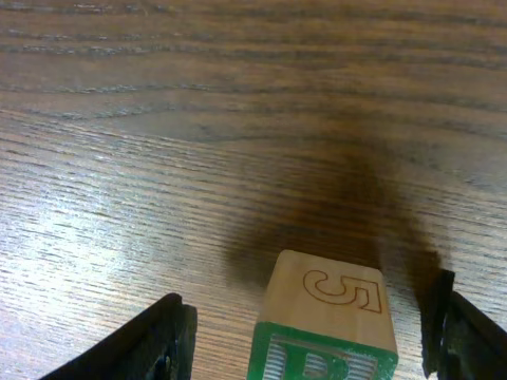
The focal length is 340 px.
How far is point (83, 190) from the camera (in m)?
0.103
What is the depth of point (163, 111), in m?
0.091
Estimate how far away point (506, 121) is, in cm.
7.9
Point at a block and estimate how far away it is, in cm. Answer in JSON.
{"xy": [322, 331], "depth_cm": 7.1}
